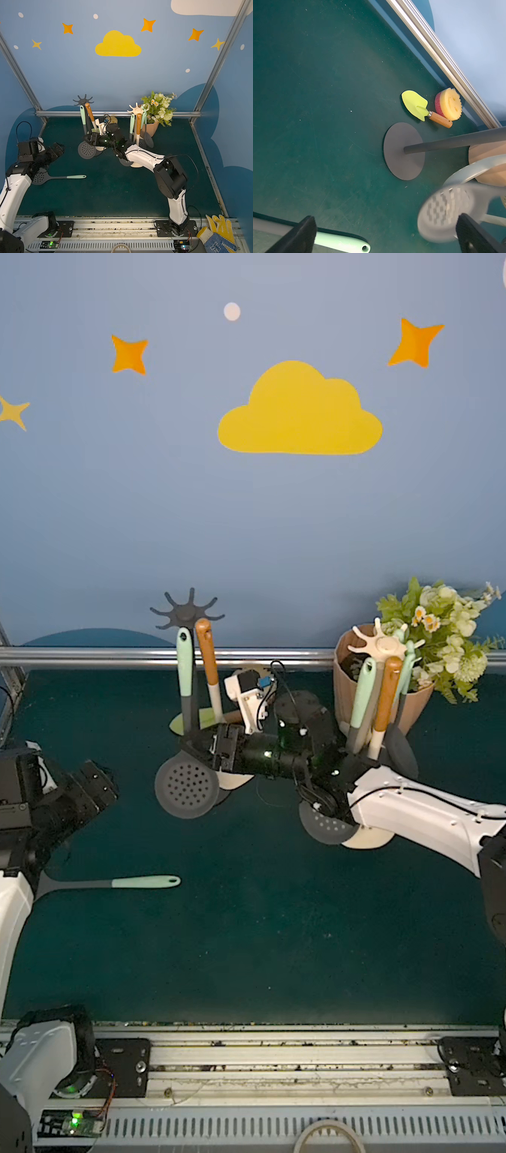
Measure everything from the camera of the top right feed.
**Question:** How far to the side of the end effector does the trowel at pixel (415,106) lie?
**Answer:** Right by 8.3 centimeters

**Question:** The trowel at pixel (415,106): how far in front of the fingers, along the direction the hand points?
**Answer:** ~33.2 centimeters

